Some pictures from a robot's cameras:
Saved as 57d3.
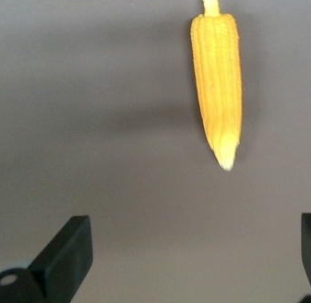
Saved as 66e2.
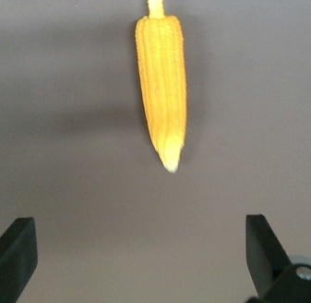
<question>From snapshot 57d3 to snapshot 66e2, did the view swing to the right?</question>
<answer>yes</answer>
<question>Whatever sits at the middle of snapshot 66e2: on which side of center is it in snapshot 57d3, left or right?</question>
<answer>right</answer>
